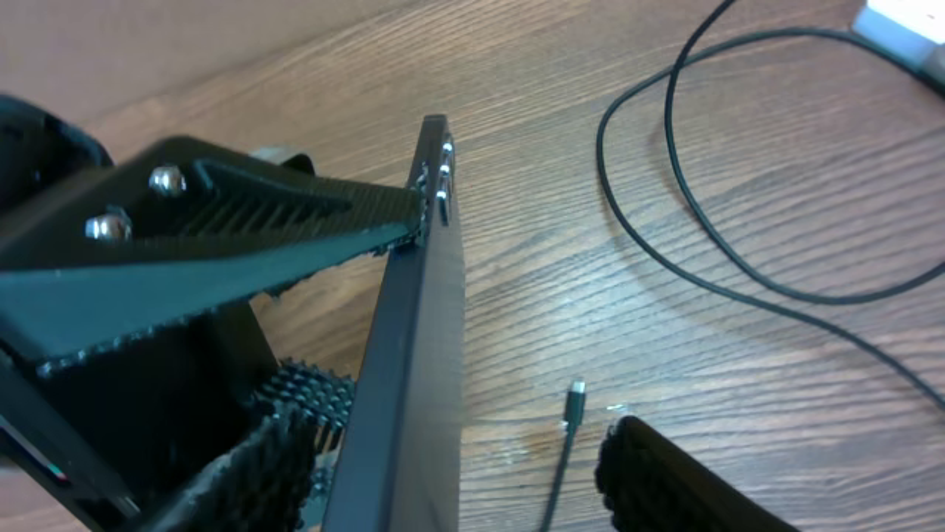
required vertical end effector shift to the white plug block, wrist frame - up 80mm
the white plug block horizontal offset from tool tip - right 287mm
